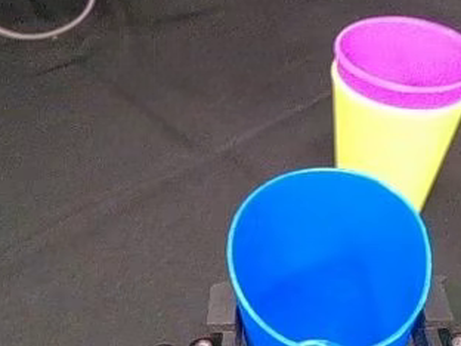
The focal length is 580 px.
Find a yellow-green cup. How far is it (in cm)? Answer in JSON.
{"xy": [395, 150], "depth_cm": 25.6}
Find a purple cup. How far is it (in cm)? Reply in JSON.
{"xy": [408, 62], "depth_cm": 28.9}
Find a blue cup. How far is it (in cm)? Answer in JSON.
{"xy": [328, 294], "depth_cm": 20.2}
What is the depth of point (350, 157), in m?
0.27
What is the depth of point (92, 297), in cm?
25.7
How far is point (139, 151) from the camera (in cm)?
33.8
